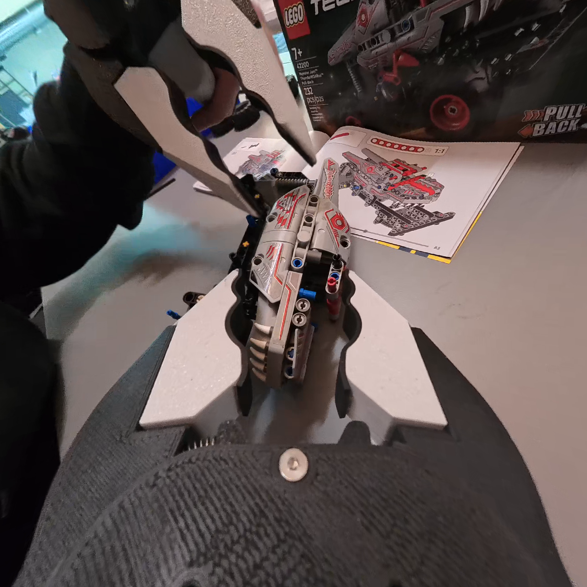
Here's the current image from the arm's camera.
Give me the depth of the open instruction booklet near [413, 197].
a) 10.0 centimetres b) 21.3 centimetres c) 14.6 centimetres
b

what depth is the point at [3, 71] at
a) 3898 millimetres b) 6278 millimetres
a

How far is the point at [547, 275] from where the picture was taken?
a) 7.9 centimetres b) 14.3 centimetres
b

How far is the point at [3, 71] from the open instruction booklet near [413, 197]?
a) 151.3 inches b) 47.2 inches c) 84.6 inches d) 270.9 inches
d

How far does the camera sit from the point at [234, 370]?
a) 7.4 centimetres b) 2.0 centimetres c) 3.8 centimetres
a

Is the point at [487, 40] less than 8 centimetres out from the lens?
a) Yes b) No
b

